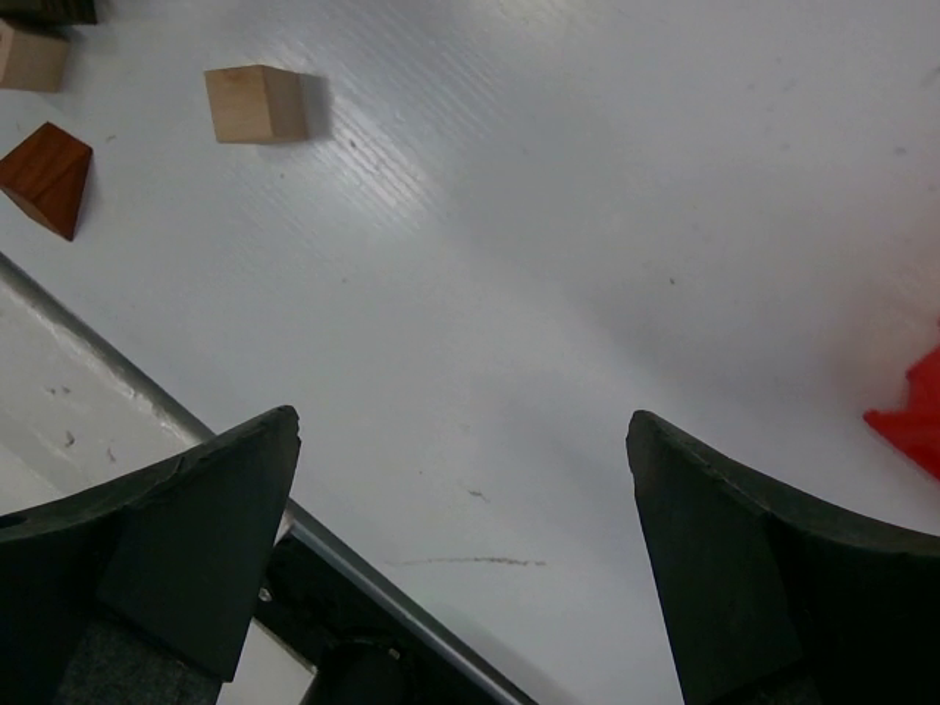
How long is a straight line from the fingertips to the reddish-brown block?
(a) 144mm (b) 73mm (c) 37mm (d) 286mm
d
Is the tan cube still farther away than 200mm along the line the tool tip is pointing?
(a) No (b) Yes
a
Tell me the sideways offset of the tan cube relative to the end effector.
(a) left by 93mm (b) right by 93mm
a
